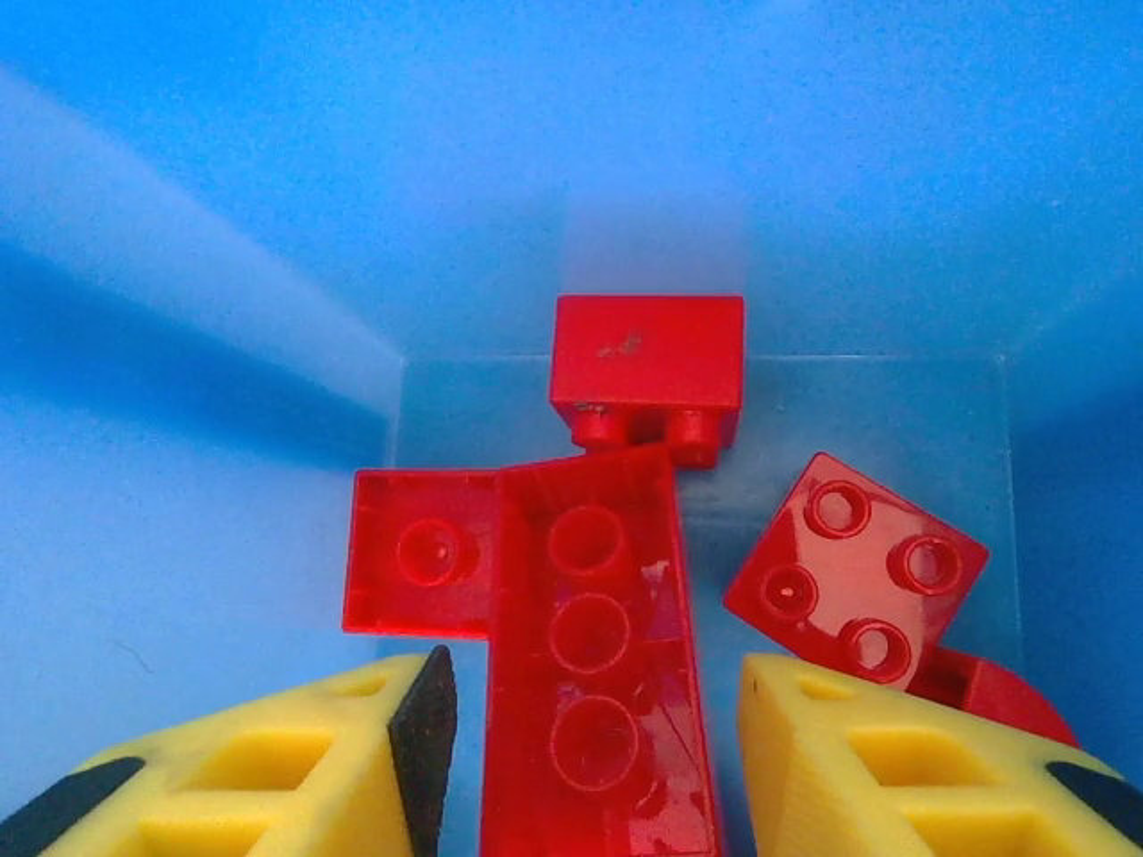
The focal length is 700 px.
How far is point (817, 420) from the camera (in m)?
0.14
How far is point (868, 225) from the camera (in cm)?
9.0
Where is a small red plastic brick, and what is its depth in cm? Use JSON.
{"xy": [854, 579], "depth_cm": 11.5}
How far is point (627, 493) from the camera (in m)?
0.12
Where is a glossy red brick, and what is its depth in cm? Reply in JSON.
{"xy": [958, 679], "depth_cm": 10.2}
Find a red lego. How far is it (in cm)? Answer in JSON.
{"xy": [645, 366], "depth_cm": 11.6}
